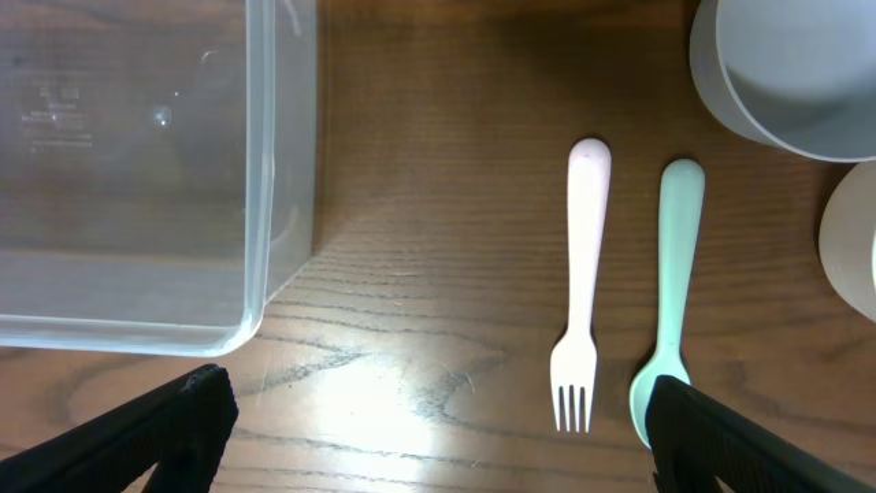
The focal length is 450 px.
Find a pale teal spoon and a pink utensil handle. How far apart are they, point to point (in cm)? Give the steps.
Pale teal spoon: pixel (682, 184), depth ≈ 23.1 cm
Pink utensil handle: pixel (591, 155), depth ≈ 23.1 cm
Gap in the image plane ≈ 5.0 cm
Depth gap = 23.1 - 23.1 = 0.0 cm
Straight-line distance = sqrt(gap in the image plane^2 + depth gap^2) = sqrt(5.0^2 + 0.0^2) = 5.0 cm
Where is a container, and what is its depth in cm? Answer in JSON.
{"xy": [159, 89], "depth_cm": 24.0}
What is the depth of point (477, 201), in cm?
24.3
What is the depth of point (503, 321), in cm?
25.3
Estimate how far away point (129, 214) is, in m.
0.25
